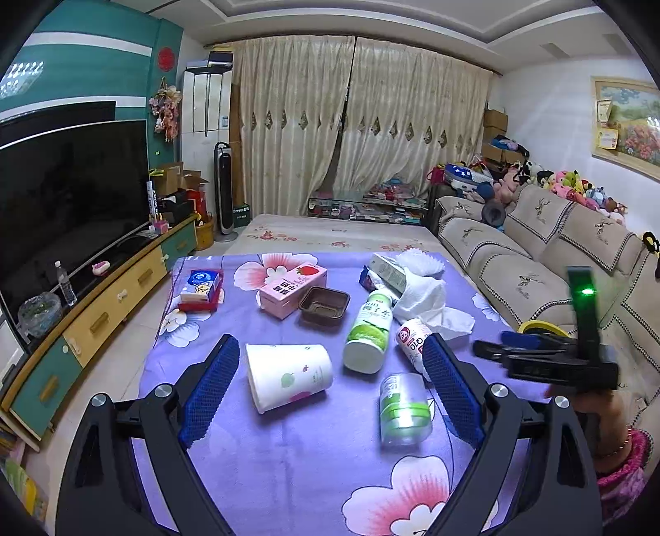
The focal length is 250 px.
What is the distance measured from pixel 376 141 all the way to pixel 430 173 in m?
0.730

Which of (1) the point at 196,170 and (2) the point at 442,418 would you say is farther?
(1) the point at 196,170

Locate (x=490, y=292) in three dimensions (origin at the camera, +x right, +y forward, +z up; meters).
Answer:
(0.997, 1.319, -0.123)

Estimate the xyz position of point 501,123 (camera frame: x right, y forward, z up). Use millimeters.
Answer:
(2053, 2072, 1755)

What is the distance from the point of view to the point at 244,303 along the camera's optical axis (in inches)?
16.41

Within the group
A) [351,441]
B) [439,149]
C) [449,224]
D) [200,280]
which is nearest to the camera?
[351,441]

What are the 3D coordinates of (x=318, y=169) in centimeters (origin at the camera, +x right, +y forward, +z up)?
(-10.5, 273.1, 117.1)

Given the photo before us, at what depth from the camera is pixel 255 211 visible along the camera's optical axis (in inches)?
114.79

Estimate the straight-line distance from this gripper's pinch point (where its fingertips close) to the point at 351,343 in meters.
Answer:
0.167

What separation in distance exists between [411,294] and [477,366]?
0.525 ft

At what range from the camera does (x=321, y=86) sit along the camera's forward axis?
7.339 ft

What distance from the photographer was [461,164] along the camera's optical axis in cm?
247.0

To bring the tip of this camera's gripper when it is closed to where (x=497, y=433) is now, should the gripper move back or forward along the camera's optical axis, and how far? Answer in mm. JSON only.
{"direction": "back", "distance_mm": 80}

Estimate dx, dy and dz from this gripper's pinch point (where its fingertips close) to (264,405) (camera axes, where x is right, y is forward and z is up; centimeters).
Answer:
(-6.2, 8.9, -9.6)

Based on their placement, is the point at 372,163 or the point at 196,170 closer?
the point at 196,170

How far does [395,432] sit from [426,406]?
0.042 metres

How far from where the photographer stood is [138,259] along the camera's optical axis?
1.313 meters

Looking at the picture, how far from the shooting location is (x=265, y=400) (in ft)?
0.723

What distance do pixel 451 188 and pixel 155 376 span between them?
2.602 metres

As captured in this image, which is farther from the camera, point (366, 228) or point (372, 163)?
point (372, 163)

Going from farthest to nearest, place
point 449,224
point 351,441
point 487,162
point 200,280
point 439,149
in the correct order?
point 439,149, point 487,162, point 449,224, point 200,280, point 351,441

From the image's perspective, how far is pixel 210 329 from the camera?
0.354 meters

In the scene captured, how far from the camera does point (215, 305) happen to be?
1.285ft

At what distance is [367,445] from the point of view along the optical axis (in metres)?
0.220

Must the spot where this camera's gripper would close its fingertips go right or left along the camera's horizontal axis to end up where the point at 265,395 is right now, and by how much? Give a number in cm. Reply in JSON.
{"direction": "left", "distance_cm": 6.0}

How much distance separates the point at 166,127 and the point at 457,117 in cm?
307.7

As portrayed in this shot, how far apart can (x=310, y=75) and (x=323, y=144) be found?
0.855 metres
